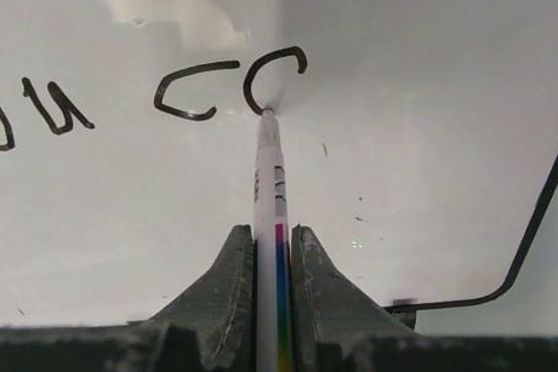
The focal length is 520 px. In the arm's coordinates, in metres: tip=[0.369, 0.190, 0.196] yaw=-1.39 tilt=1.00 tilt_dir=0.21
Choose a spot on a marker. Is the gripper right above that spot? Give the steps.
Marker: pixel (272, 205)
Where the gripper would land: (287, 236)
Gap right in the picture ~ -0.001 m
Gap up in the picture ~ 0.008 m
Picture right, in the arm's axes = (cos(yaw), sin(yaw)) = (cos(-1.39), sin(-1.39)) = (0.180, -0.984)
Picture up, in the arm's axes = (-sin(yaw), cos(yaw)) = (0.984, 0.180)
Move = gap right * picture right + gap up * picture up = -0.001 * (0.180, -0.984) + 0.008 * (0.984, 0.180) = (0.008, 0.002) m
New position = tip + move = (0.369, 0.190) + (0.008, 0.002) = (0.377, 0.192) m
Length of the move = sqrt(0.008**2 + 0.002**2) = 0.008 m
Lined up (within 0.02 m)? 0.008 < 0.02, so yes
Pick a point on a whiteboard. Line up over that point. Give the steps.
Whiteboard: pixel (454, 26)
Where the gripper would land: (287, 236)
Gap right in the picture ~ 0.060 m
Gap up in the picture ~ 0.070 m
Picture right, in the arm's axes = (cos(yaw), sin(yaw)) = (cos(-1.39), sin(-1.39)) = (0.180, -0.984)
Picture up, in the arm's axes = (-sin(yaw), cos(yaw)) = (0.984, 0.180)
Move = gap right * picture right + gap up * picture up = 0.060 * (0.180, -0.984) + 0.070 * (0.984, 0.180) = (0.080, -0.046) m
New position = tip + move = (0.369, 0.190) + (0.080, -0.046) = (0.449, 0.144) m
Length of the move = sqrt(0.080**2 + (-0.046)**2) = 0.092 m
Lined up before moving (within 0.02 m)? 0.092 >= 0.02, so no
